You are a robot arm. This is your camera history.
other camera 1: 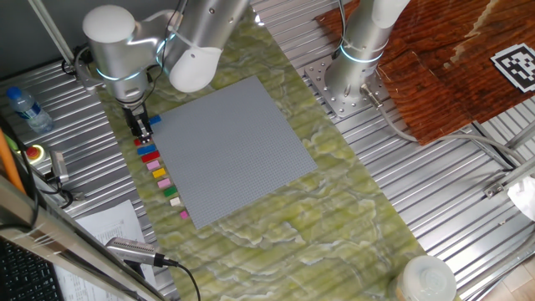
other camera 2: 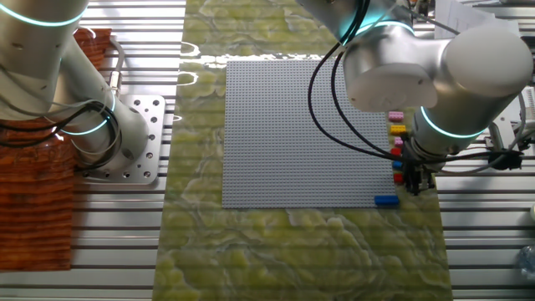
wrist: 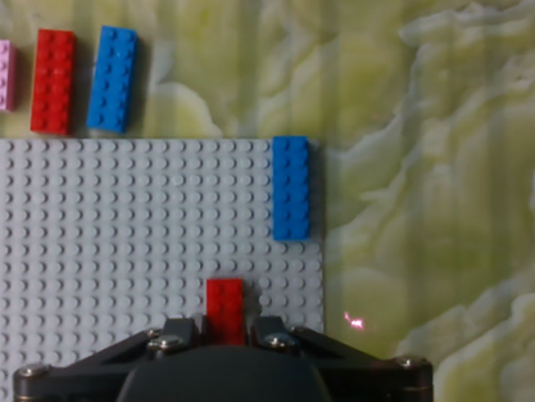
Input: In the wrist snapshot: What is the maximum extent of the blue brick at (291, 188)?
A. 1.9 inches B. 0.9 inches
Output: A
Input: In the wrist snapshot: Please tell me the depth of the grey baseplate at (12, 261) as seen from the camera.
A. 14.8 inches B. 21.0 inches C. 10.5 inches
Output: C
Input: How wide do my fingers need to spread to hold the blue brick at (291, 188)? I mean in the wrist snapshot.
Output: 0.6 inches
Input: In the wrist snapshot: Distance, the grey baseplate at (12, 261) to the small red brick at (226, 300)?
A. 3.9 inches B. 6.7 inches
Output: A
